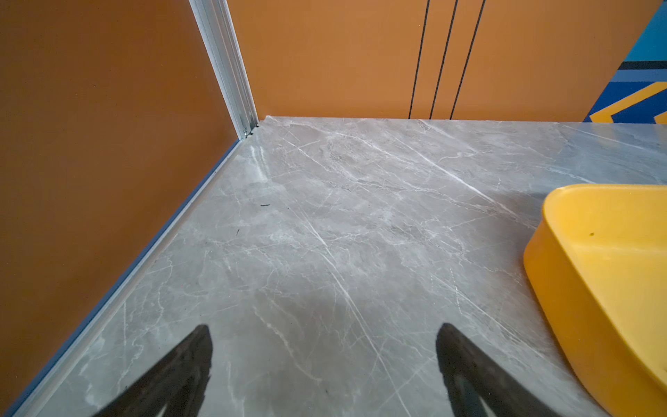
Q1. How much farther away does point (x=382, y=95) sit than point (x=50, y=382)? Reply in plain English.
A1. From the camera, point (x=382, y=95) is more distant than point (x=50, y=382) by 243 millimetres.

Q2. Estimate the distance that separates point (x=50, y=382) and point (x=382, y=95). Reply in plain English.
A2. A string stretched from point (x=50, y=382) to point (x=382, y=95) would measure 523 millimetres.

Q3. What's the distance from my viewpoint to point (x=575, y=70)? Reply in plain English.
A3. From the look of it, point (x=575, y=70) is 352 millimetres from the camera.

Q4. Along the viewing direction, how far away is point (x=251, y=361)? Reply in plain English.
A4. The depth of point (x=251, y=361) is 188 millimetres.

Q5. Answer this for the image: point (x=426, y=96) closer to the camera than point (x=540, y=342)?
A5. No.

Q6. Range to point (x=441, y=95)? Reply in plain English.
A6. In camera coordinates, point (x=441, y=95) has a depth of 412 millimetres.

